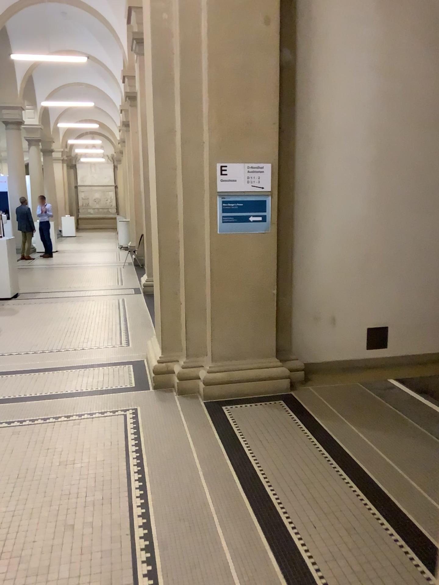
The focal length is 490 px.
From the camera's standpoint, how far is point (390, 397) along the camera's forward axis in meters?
3.80

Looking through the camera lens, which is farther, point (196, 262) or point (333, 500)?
point (196, 262)

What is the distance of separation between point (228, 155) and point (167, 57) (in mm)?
914

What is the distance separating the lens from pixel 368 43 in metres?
4.00

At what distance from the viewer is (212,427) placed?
3.33 m

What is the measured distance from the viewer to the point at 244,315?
3.86 metres

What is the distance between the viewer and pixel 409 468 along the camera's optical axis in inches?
110

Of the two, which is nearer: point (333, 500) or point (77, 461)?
point (333, 500)

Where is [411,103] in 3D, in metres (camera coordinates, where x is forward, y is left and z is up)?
(4.17, -1.64, 1.61)

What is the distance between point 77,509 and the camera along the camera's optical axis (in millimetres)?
2457

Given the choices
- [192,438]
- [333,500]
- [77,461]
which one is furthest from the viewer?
[192,438]

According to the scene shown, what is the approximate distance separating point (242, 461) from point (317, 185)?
2.38 metres

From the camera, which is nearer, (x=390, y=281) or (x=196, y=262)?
(x=196, y=262)

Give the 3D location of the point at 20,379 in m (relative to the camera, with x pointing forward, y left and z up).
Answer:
(4.26, 1.75, -0.78)

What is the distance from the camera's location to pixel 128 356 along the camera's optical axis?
15.8 ft

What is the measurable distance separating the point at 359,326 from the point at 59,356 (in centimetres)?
289

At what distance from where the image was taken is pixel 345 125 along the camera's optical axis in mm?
4074

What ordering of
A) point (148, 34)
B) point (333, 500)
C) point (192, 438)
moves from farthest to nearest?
point (148, 34) → point (192, 438) → point (333, 500)

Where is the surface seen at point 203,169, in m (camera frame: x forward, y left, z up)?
(3.73, 0.13, 0.93)

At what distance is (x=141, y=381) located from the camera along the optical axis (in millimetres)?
4160

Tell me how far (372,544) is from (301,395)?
1718mm

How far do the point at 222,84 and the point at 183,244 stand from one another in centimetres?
123

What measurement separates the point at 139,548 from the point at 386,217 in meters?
3.33
